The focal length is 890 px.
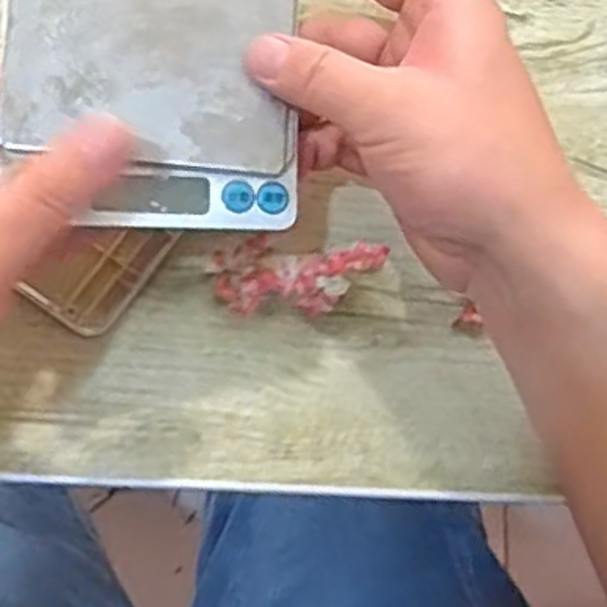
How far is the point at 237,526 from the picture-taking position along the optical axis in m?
0.519

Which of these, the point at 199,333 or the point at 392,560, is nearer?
the point at 199,333

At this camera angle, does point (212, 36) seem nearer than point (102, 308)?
Yes

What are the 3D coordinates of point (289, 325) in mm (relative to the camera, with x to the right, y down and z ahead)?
(-5, 9, 366)

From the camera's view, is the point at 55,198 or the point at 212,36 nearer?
the point at 55,198

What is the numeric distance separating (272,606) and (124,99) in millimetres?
293

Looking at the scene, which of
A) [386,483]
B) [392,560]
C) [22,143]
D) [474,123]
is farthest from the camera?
[392,560]

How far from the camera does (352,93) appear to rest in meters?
0.286

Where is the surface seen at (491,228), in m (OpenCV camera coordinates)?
(0.060, -0.024, 0.277)

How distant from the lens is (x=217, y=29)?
31.7cm

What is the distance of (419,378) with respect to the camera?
36.3 centimetres

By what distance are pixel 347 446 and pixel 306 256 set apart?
8.0cm

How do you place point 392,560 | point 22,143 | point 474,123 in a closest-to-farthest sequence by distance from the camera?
point 474,123, point 22,143, point 392,560

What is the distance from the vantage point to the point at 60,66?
0.306 m

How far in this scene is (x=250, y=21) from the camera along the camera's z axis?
12.59 inches

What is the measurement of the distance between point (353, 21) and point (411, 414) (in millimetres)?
157

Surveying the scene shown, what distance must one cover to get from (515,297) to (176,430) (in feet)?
0.473

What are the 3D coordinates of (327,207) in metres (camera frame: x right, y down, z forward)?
(0.010, -0.041, 0.380)

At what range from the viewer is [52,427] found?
0.354 metres

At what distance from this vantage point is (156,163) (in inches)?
12.32

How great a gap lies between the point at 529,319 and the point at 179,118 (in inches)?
5.50

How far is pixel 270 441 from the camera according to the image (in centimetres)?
35.4

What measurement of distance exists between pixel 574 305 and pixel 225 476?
152 mm
